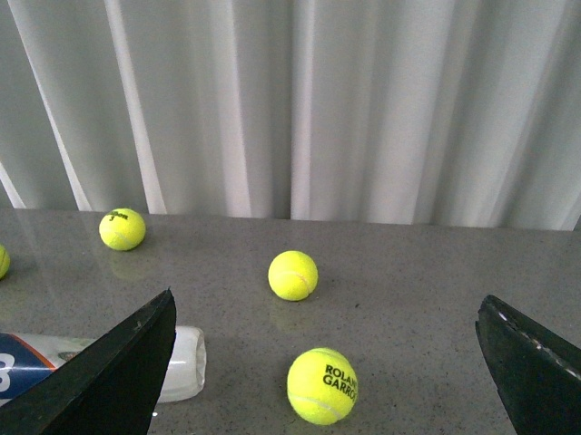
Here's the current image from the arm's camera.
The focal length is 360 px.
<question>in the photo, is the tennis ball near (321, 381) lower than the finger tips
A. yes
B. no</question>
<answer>A</answer>
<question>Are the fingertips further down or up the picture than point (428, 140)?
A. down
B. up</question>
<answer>A</answer>
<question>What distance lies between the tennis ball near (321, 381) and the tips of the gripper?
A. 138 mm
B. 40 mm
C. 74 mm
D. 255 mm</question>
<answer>D</answer>
